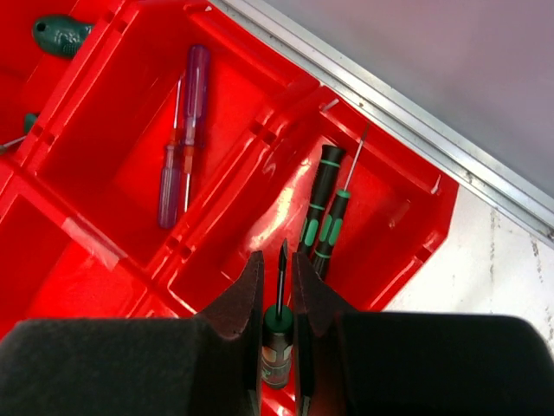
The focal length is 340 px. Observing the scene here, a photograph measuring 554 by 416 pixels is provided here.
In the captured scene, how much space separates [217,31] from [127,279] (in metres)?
0.182

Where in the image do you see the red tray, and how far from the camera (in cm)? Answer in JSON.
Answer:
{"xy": [95, 147], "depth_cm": 25.6}

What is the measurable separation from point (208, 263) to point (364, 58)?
0.209 meters

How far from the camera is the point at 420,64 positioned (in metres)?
0.253

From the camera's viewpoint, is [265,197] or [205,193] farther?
[265,197]

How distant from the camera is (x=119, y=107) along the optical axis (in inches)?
9.86

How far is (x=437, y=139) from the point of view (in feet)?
0.909

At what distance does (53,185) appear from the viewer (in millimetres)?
231

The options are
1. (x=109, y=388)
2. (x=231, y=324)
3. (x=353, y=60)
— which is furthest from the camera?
(x=353, y=60)

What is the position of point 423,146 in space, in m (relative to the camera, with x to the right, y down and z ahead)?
(0.118, -0.053, 0.281)

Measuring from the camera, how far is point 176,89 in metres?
0.286

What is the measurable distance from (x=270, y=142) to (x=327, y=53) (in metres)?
0.138

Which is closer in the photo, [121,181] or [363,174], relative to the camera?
[363,174]

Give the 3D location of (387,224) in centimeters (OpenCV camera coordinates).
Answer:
(8.3, 1.1, 26.7)

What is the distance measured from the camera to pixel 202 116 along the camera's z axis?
0.901 feet

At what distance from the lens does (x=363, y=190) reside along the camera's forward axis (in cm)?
26.9

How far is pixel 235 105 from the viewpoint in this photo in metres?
0.282

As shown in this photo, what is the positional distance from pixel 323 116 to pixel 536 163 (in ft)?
0.565
